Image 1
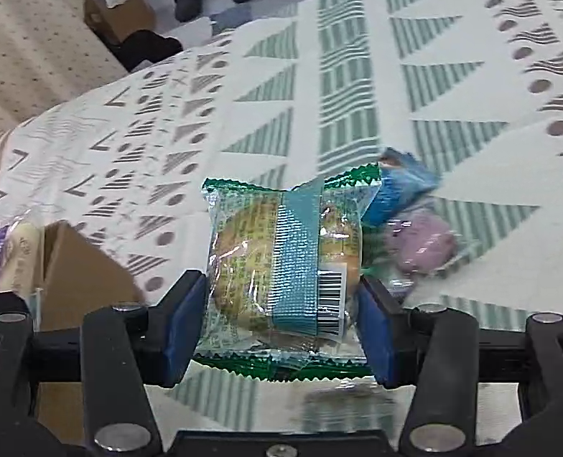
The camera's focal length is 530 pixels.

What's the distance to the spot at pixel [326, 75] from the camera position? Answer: Approximately 50.5 cm.
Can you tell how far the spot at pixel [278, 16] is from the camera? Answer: I'd say 63.0 cm.
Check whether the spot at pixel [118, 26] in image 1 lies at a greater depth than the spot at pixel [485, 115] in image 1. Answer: Yes.
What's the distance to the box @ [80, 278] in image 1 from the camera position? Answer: Roughly 32.5 cm from the viewpoint.
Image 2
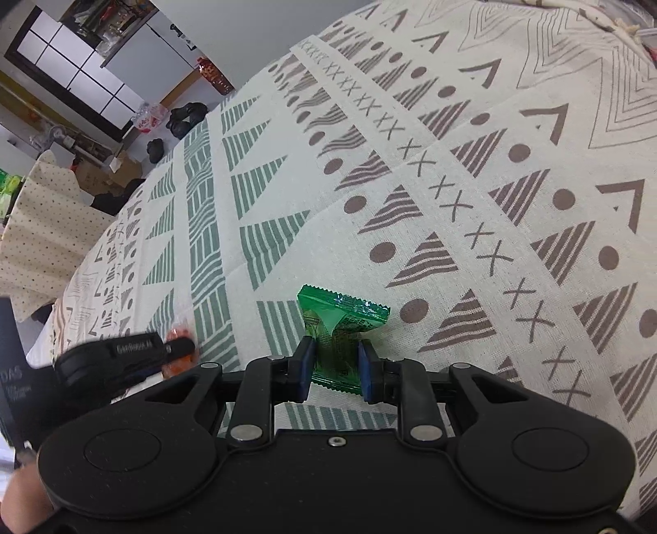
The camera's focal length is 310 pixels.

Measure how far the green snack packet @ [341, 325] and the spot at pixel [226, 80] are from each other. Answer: About 178.4 cm, straight-line.
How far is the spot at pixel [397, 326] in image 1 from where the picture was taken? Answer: I'd estimate 10.1 cm.
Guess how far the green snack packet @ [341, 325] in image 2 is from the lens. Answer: 13.3 cm or so.
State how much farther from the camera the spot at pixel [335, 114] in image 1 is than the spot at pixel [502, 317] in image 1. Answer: By about 18.7 cm.
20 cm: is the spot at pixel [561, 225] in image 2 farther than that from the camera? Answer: No.
